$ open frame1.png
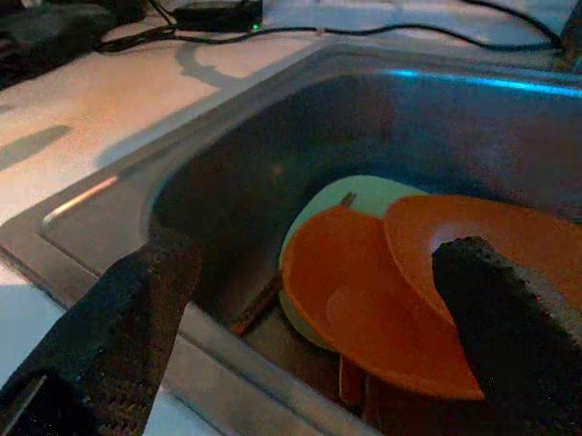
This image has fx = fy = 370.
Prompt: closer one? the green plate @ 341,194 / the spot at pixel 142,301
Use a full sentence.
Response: In this photo, of the green plate @ 341,194 and the spot at pixel 142,301, the one closer to the camera is the spot at pixel 142,301.

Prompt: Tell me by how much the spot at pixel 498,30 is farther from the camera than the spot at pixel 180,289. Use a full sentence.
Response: Measured from the camera, the spot at pixel 498,30 sits behind the spot at pixel 180,289 by 301 millimeters.

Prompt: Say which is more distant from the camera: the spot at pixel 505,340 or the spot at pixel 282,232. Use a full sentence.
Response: When the spot at pixel 505,340 and the spot at pixel 282,232 are compared by camera distance, the farther is the spot at pixel 282,232.

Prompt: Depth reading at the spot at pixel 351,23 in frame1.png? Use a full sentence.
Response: The z-distance from the camera to the spot at pixel 351,23 in frame1.png is 478 millimeters.

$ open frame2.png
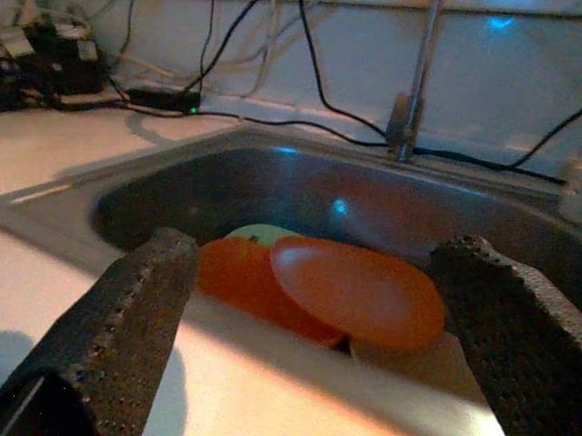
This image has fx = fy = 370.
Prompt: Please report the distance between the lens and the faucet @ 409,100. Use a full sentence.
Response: The image puts the faucet @ 409,100 at a depth of 492 millimeters.

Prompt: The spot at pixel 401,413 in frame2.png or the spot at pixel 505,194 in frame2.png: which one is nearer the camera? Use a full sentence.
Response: From the camera's viewpoint, the closer of the spot at pixel 401,413 in frame2.png and the spot at pixel 505,194 in frame2.png is the spot at pixel 401,413 in frame2.png.

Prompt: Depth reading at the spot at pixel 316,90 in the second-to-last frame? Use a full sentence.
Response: The range from the camera to the spot at pixel 316,90 in the second-to-last frame is 387 millimeters.

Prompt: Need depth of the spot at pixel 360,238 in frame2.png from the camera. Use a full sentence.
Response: The scene depth at the spot at pixel 360,238 in frame2.png is 544 millimeters.

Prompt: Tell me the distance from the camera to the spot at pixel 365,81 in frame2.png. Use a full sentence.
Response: The camera's distance to the spot at pixel 365,81 in frame2.png comes out to 553 millimeters.

